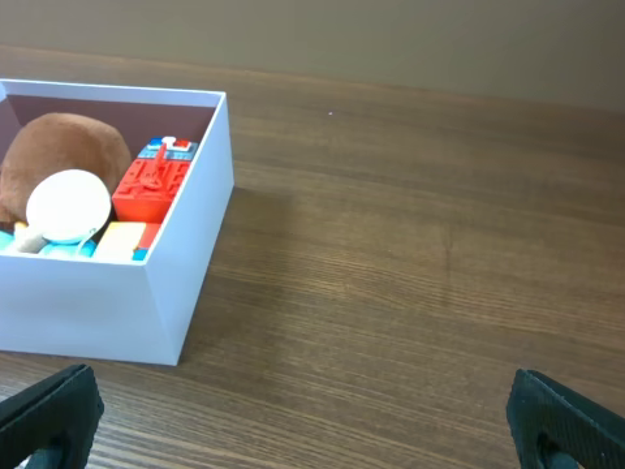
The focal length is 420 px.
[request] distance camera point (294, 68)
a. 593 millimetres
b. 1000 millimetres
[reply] a
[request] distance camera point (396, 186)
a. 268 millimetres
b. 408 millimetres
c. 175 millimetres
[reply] b
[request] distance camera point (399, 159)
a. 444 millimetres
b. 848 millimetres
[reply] a
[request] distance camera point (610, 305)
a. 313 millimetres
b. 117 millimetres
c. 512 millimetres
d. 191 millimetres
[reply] a
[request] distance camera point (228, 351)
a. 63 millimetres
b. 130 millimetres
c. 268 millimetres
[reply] c
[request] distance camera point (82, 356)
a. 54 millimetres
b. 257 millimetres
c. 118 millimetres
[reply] b
